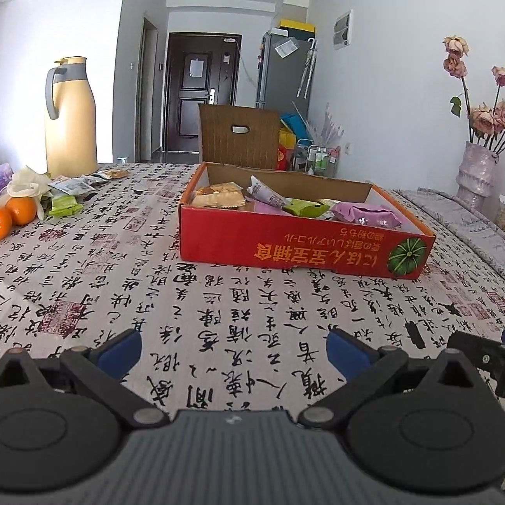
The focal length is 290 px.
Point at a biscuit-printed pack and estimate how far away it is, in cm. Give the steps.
Location: (218, 196)
Opposite edges: (194, 195), (243, 195)
Apparent size = 243 − 194 = 49 px
Real size ≈ 5.6 cm
Depth = focal length × real size ÷ apparent size = 290 × 5.6 ÷ 49 = 33.1 cm
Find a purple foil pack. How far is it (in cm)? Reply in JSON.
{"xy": [366, 215], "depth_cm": 32.4}
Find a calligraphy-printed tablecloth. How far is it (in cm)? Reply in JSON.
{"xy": [201, 303], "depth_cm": 27.3}
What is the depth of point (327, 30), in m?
2.025
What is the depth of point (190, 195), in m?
0.336
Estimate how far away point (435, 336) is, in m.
0.249
